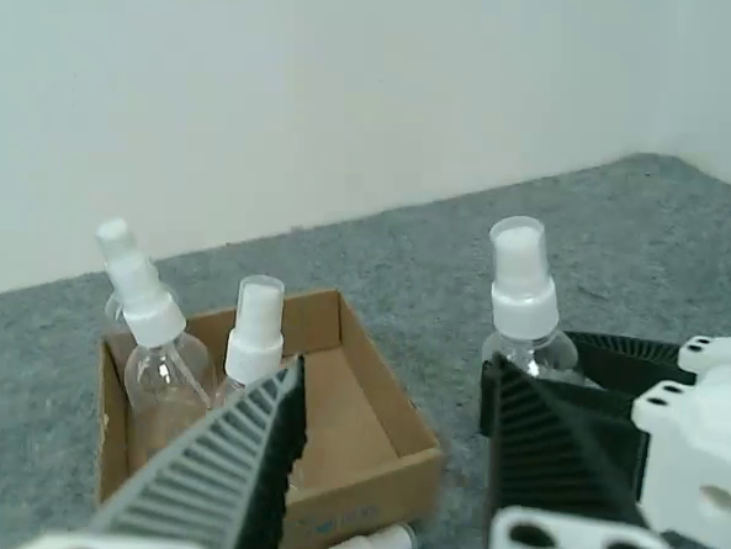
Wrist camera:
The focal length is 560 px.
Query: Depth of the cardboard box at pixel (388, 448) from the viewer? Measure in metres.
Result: 0.391 m
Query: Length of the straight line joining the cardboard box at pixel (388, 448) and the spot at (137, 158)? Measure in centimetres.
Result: 36.6 cm
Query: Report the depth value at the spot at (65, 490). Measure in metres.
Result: 0.377 m
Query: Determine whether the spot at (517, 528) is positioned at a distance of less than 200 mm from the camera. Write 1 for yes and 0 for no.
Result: 1
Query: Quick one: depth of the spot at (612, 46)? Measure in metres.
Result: 0.689 m
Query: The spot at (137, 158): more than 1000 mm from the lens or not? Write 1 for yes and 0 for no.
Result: 0
